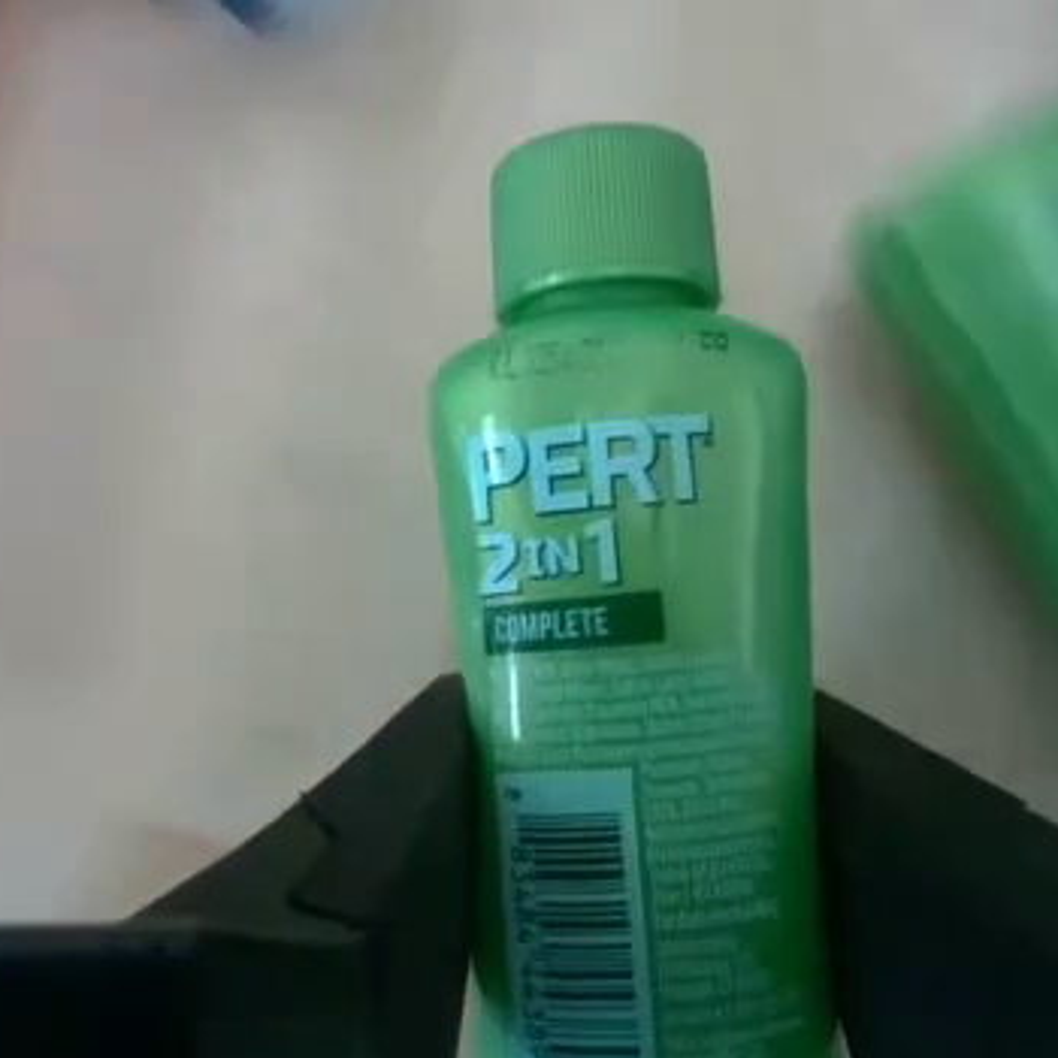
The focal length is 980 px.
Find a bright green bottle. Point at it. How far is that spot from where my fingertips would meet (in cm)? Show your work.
Where the fingertips would meet: pixel (634, 725), depth ~ 11.0 cm
Bright green bottle: pixel (618, 409), depth ~ 8.4 cm
Ahead = object depth - fingertip depth = 8.4 - 11.0 = -2.6 cm
Right of the fingertips ~ -0.4 cm
Down from the fingertips ~ -3.1 cm
Total distance = sqrt(ahead**2 + right**2 + down**2) = sqrt((-2.6)**2 + (-0.4)**2 + (-3.1)**2) = 4.1 cm
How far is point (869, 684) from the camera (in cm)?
12.7
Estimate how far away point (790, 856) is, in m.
0.09
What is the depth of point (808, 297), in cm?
13.2
